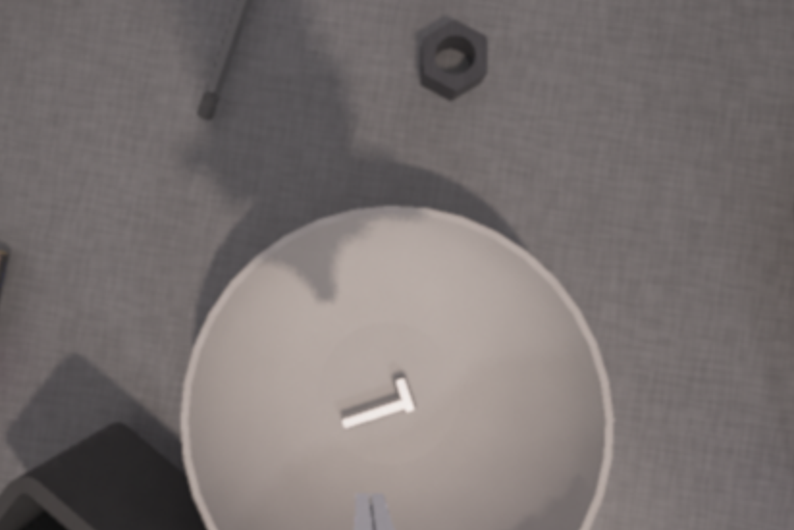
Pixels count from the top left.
> What two moves in the plane normal to the approach direction would put the TCP in line with the nut @ (465, 47) in centimetres?
Right: 5.6 cm, up: 17.9 cm.
> What's the along-axis gap between the gripper tips and the bowl @ (440, 463) in centimetres?
About 11.5 cm.
> how far left or right do the fingers have to go to be in line with the hex key
Measure in centimetres.
Right: 1.2 cm.
> Estimate how much forward motion is left before the fingertips draw even with the hex key. Measure in centimetres.
About 11.2 cm.
> Does the bowl @ (440, 463) appear on the left or right relative to the tool tip?
Right.
> By how much should the gripper move forward to bring its tips level with the nut @ (465, 47) in centimetres?
About 12.0 cm.
> Find the left/right offset of point (22, 500) relative to the tips of the gripper. Measure in centimetres.
Left: 13.5 cm.
